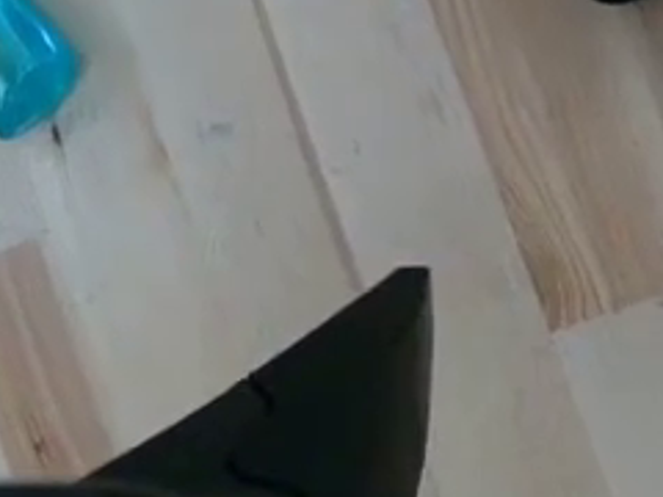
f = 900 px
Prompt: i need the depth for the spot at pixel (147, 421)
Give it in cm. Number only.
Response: 28

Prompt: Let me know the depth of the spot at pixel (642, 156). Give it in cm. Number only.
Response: 20

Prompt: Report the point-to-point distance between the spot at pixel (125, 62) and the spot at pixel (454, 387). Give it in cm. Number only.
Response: 13

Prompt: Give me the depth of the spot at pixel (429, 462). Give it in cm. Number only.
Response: 24

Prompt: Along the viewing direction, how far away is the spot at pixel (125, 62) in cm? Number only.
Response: 26

